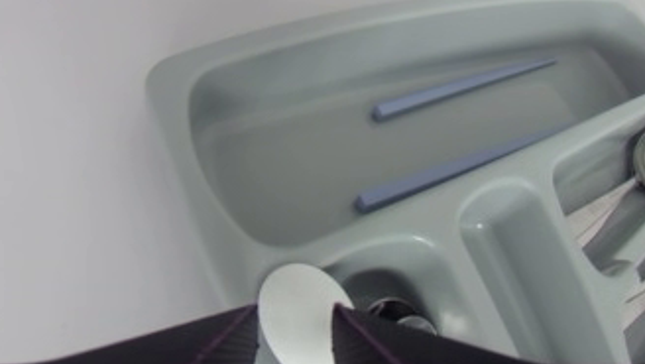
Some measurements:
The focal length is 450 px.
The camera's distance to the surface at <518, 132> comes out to 9.3 in.
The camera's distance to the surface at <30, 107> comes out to 6.4 in.
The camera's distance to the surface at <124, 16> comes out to 7.8 in.
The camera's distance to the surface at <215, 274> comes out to 4.8 in.
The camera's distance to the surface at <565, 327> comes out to 5.8 in.
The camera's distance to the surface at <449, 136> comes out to 8.5 in.
